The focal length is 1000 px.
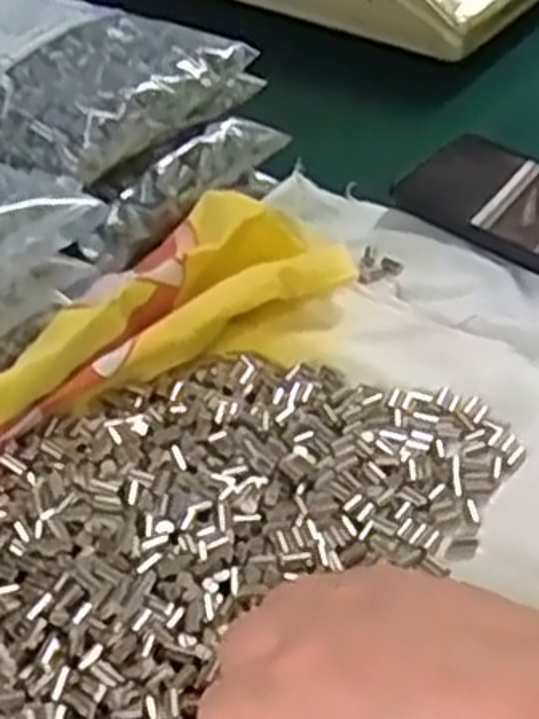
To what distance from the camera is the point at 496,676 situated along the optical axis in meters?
0.249

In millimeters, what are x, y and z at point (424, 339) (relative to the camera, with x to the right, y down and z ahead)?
(72, -9, 460)

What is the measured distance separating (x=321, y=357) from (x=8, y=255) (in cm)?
14.7

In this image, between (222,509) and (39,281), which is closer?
(222,509)

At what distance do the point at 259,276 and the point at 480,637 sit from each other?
22.7 centimetres

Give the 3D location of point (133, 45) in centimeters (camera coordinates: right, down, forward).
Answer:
(-6.3, -14.6, 48.6)

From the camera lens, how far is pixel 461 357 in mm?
453

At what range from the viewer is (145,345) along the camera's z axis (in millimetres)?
429

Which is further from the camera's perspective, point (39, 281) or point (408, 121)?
point (408, 121)

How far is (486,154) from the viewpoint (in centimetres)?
55.9

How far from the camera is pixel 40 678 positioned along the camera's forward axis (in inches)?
12.76

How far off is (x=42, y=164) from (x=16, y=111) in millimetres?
29

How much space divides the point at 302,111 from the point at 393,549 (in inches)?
16.12

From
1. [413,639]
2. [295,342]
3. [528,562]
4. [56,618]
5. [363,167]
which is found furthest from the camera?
[363,167]

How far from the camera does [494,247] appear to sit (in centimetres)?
50.8

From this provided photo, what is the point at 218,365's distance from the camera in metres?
0.449

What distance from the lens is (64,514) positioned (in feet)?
1.211

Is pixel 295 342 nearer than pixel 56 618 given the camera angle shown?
No

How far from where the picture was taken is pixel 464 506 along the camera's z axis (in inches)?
15.34

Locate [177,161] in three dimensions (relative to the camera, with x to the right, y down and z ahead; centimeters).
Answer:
(-4.3, -9.3, 48.6)

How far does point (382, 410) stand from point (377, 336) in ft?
0.156

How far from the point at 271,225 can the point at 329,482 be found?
13.8 cm

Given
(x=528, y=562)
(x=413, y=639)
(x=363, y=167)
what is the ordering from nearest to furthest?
1. (x=413, y=639)
2. (x=528, y=562)
3. (x=363, y=167)
